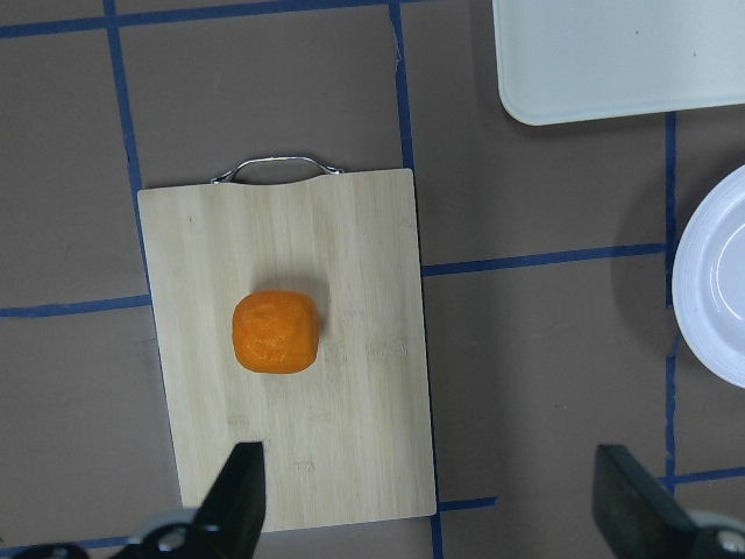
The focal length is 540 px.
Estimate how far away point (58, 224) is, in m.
0.47
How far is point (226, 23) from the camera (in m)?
0.46
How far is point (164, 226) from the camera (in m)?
0.47
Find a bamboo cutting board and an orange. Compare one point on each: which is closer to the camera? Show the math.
Bamboo cutting board: at (349, 443), depth ≈ 50.5 cm
Orange: at (275, 332), depth ≈ 42.1 cm
Depths: 42.1 < 50.5
Answer: orange
